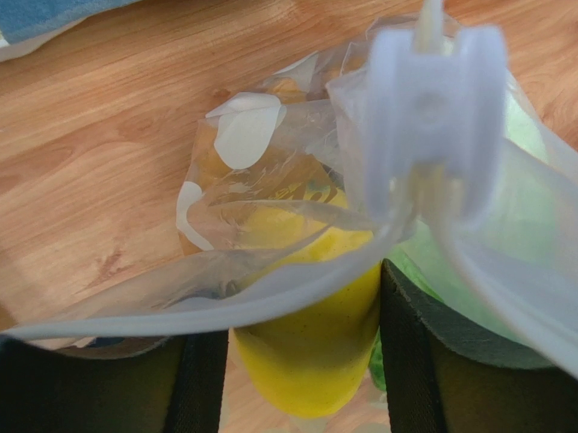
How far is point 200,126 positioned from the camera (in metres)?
0.213

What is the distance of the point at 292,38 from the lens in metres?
0.237

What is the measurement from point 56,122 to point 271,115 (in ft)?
0.357

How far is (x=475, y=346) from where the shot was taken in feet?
0.231

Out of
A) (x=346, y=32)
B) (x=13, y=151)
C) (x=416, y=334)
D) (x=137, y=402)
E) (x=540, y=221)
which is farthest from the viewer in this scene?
(x=540, y=221)

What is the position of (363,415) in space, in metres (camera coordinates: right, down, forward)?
(0.047, 0.124, 0.238)

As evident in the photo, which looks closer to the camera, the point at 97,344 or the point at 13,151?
the point at 97,344

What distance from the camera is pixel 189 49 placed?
0.724 ft

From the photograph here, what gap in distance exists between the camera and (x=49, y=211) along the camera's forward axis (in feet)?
0.656

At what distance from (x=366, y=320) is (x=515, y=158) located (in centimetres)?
20.5

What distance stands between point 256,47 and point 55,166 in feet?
0.414

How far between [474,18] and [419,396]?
0.925 feet

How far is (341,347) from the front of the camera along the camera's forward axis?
13.2cm

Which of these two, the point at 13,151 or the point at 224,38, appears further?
the point at 224,38

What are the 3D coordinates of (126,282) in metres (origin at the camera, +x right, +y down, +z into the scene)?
(-0.083, 0.034, 0.204)

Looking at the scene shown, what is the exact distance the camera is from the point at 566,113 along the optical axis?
29.2 cm

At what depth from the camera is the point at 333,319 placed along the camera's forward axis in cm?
12.6
